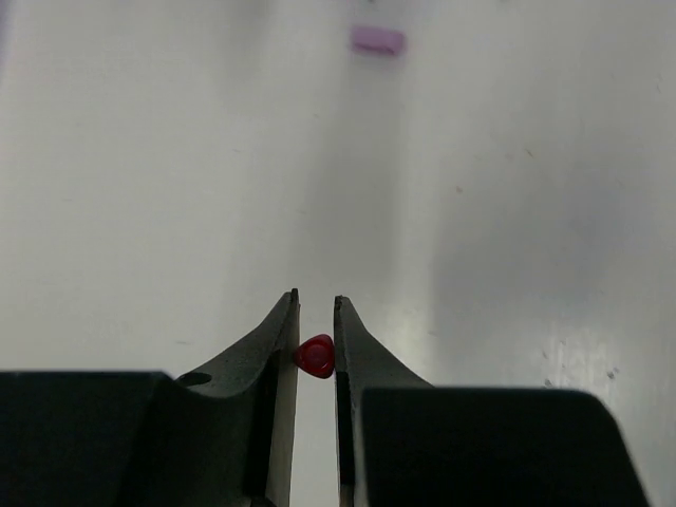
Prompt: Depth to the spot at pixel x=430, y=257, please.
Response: 309 mm

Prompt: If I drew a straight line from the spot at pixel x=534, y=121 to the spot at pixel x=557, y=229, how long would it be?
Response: 79 mm

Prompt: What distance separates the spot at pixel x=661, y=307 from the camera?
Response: 263 mm

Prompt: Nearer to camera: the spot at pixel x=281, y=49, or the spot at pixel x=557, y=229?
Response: the spot at pixel x=557, y=229

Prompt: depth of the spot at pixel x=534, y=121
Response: 292 mm

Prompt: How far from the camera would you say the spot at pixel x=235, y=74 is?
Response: 370 mm

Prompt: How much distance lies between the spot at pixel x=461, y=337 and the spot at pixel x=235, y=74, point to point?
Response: 296 mm

